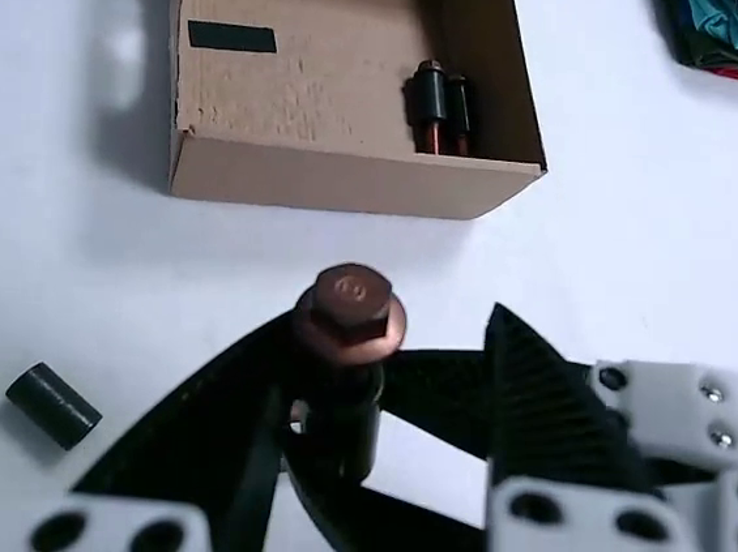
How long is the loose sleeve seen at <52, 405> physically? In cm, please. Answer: 3.5 cm
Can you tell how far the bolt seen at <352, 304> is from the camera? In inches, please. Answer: 4.3 in
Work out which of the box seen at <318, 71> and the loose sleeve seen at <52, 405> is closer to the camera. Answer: The loose sleeve
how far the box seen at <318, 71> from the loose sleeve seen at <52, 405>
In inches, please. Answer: 9.3 in
